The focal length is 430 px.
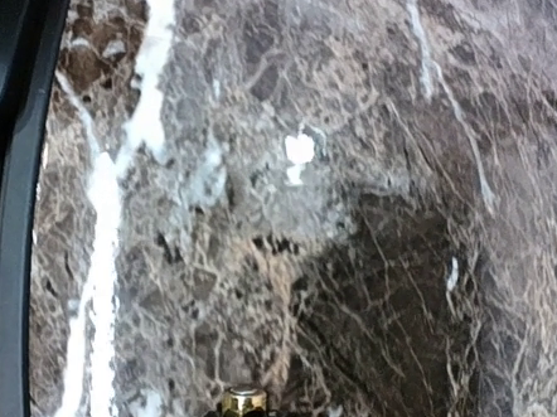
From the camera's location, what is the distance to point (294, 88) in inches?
4.56

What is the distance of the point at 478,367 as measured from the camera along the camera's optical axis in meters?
0.11

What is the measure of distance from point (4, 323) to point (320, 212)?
0.09 m

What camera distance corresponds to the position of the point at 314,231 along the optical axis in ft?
0.36

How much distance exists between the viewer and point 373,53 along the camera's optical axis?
0.399ft

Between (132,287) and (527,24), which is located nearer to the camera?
(132,287)

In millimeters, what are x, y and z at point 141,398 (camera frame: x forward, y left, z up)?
(95, 33, -47)

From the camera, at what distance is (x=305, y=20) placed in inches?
4.76

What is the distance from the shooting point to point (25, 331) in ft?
0.31

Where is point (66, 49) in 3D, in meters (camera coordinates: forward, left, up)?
(0.110, 0.062, 0.047)

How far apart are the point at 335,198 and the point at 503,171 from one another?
0.06 m

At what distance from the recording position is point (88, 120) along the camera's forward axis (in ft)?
0.35

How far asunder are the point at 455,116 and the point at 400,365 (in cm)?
7.3

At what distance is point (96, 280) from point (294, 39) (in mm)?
86

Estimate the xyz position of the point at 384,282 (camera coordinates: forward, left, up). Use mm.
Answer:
(108, -28, -19)

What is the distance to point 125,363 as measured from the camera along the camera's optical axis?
9.6cm

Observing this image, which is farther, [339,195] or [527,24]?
[527,24]

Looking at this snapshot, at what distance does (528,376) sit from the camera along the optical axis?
108 millimetres

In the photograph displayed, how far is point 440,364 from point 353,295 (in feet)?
0.10

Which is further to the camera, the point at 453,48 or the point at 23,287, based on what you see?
the point at 453,48
